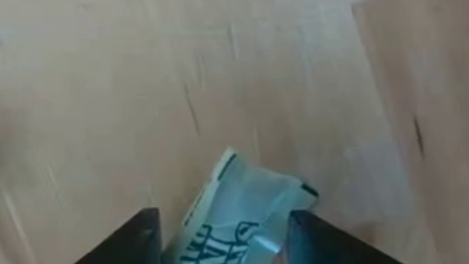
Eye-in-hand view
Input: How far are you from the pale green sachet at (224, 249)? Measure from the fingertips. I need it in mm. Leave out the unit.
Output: 6
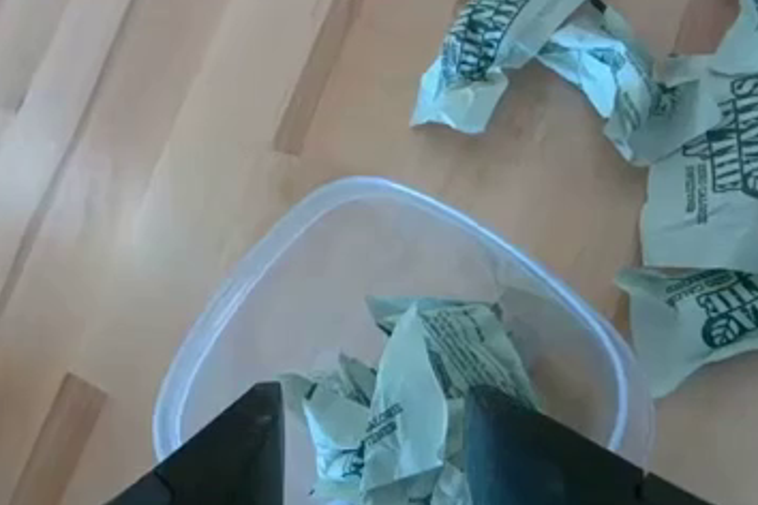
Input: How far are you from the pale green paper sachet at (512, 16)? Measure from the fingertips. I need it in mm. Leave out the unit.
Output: 128
